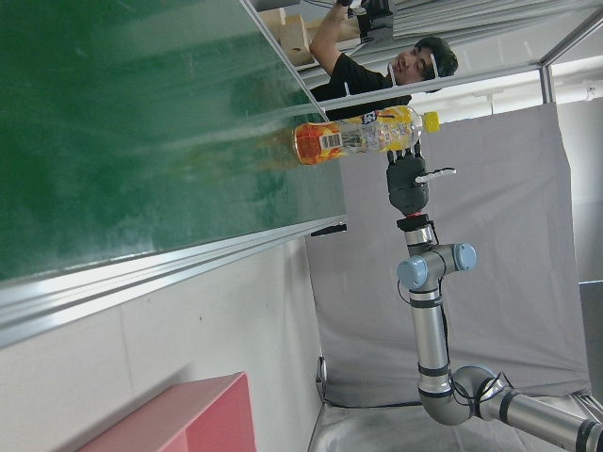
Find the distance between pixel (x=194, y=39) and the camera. 31.9 cm.
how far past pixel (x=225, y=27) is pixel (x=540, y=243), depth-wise 108.3 cm.
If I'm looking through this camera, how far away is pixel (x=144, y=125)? 23.1 cm.
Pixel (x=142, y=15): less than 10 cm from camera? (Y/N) N.
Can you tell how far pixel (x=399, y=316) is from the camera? 158.8 cm.
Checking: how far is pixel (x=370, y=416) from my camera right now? 145.5 cm.
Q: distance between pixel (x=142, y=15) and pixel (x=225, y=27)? 16.4 cm.
